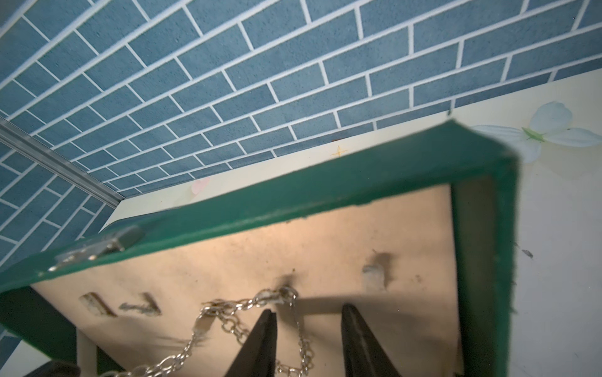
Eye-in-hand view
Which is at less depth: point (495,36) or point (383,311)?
Point (383,311)
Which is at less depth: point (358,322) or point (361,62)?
Point (358,322)
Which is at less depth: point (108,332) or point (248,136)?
Point (108,332)
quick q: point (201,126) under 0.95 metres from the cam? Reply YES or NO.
YES
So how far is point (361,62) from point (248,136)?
0.249 metres
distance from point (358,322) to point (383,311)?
0.014 metres
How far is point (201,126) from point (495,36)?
0.494 metres
